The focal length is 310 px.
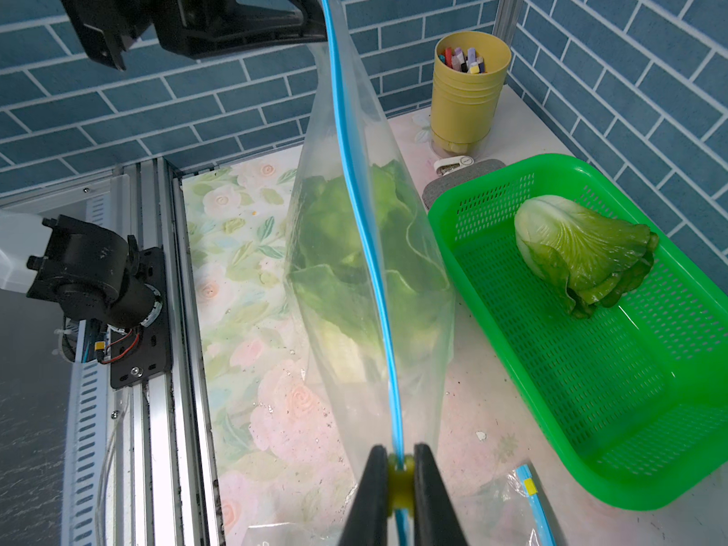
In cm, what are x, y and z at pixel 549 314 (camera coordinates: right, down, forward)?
(27.1, 5.6, 41.9)

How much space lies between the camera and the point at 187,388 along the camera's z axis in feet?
1.394

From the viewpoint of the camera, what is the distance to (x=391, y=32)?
0.586m

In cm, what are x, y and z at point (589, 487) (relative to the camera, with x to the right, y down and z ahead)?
(20.3, 17.9, 25.0)

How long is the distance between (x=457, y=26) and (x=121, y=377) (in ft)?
2.609

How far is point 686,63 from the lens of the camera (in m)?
0.378

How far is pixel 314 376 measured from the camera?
1.356 ft

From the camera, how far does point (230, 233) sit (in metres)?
0.537

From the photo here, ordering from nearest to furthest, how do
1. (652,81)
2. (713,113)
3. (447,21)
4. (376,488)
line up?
(376,488), (713,113), (652,81), (447,21)

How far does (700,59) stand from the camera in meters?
0.363

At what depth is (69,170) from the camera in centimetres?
60.8

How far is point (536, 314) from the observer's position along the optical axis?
1.383ft

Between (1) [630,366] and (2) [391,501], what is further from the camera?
(1) [630,366]

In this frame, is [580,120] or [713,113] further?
[580,120]

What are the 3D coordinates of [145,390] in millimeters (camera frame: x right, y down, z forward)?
(-284, 145, 428)

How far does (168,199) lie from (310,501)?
515mm

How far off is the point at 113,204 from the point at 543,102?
82.4cm

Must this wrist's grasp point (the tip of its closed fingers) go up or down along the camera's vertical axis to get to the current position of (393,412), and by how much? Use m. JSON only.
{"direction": "up", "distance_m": 0.022}

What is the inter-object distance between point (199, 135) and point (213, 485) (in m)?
0.558

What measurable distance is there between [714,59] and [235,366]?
72.0cm

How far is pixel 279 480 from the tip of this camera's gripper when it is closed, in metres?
0.336

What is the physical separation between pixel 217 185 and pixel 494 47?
51.7 cm

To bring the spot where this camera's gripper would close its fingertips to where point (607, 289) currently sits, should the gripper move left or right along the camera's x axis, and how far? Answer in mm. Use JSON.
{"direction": "right", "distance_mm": 283}

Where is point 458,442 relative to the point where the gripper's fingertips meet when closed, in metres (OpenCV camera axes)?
(0.107, 0.140, 0.267)

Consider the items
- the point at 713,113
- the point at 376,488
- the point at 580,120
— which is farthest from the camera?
the point at 580,120

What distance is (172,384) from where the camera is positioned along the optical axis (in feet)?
1.414

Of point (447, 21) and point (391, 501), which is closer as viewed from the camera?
point (391, 501)
